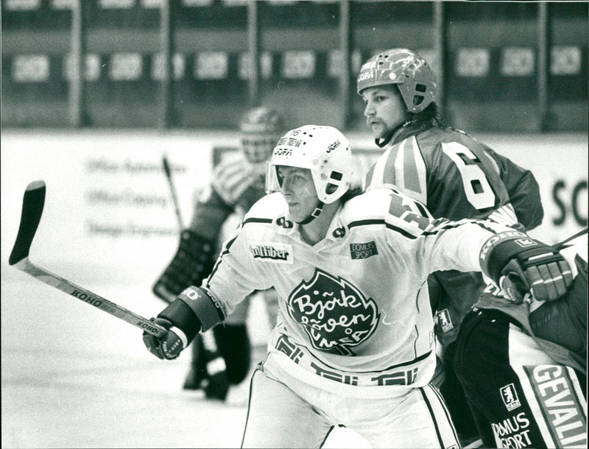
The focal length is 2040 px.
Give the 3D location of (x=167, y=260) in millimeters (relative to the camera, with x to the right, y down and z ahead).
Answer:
(-731, 210, 11719)

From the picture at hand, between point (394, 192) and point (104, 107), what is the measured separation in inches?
274

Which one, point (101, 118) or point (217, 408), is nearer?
point (217, 408)

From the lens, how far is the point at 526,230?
590 cm

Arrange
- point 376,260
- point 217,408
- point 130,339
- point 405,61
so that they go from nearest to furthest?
point 376,260 → point 405,61 → point 217,408 → point 130,339

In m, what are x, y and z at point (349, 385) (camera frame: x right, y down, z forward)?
(0.14, 0.40, 5.04)

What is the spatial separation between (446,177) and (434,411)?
0.91 metres

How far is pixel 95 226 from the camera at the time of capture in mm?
12289

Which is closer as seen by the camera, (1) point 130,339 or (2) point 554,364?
(2) point 554,364

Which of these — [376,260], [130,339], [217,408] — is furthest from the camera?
[130,339]

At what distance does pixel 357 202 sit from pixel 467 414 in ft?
4.76

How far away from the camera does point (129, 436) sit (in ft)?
25.3

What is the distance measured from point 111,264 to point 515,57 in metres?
3.19

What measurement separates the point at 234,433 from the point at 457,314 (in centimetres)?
218

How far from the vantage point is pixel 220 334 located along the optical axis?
9.03 m

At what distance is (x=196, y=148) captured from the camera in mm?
11625

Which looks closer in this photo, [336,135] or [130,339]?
[336,135]

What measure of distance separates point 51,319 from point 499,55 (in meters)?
3.42

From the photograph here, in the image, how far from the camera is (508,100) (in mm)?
10031

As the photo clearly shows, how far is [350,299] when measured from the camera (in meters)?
4.94

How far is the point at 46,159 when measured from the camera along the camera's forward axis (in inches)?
483

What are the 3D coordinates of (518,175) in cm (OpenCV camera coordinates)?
(69, -15, 624)

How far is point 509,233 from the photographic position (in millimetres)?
4402
